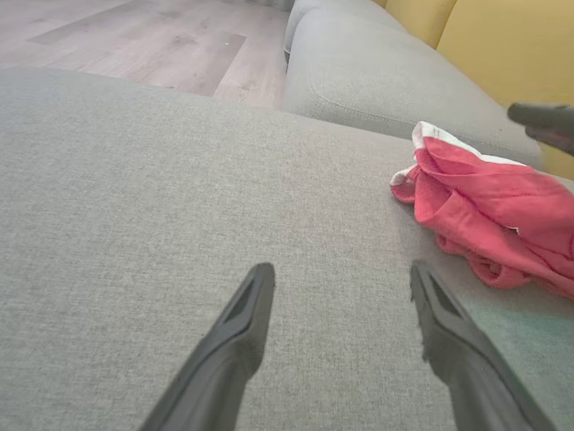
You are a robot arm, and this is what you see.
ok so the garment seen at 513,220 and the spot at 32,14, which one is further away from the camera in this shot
That would be the spot at 32,14.
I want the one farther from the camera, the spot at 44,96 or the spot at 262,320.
That would be the spot at 44,96.
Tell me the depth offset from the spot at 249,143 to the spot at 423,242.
-0.081 metres.
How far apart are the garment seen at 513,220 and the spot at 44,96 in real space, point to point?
Looks like 0.420 metres.
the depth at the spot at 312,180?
Close to 0.306 metres.
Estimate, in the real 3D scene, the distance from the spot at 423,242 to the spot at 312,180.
Estimated: 0.108 metres.
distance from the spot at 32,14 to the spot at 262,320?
Close to 2.247 metres.
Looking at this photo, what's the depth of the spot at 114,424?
About 0.150 metres from the camera.
